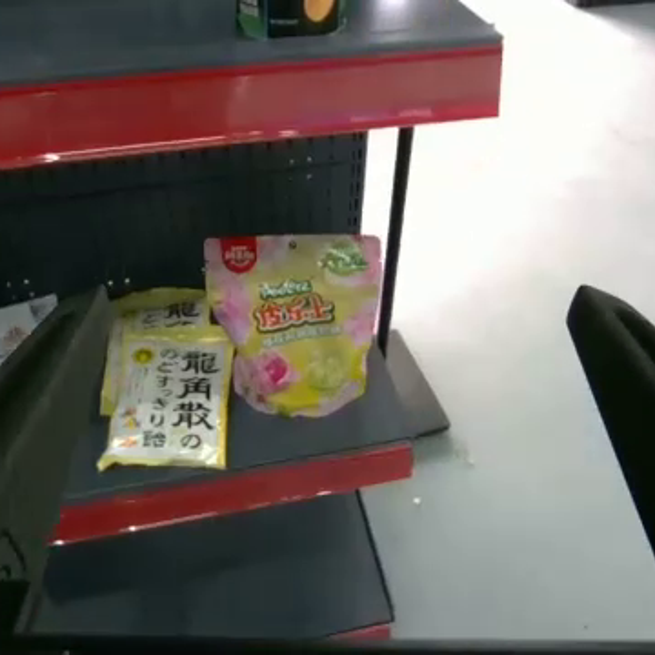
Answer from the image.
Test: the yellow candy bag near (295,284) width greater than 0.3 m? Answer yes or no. no
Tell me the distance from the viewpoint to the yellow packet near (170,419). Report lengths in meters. around 0.641 m
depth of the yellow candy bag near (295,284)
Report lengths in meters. around 0.586 m
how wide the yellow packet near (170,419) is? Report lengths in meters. around 0.121 m
